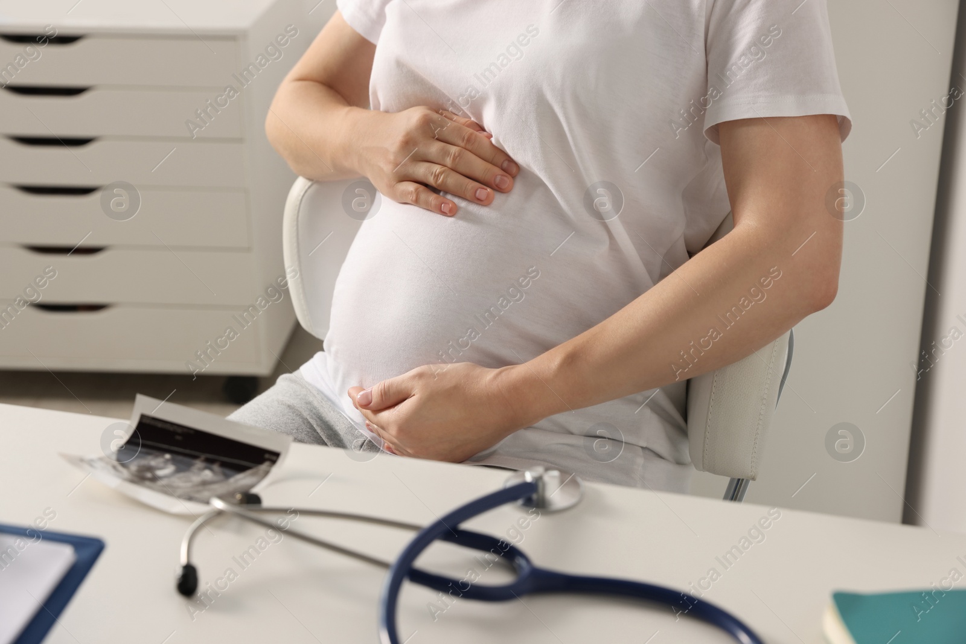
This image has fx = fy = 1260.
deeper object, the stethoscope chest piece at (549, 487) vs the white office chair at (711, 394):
the white office chair
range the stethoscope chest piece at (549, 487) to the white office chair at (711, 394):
36.2 cm
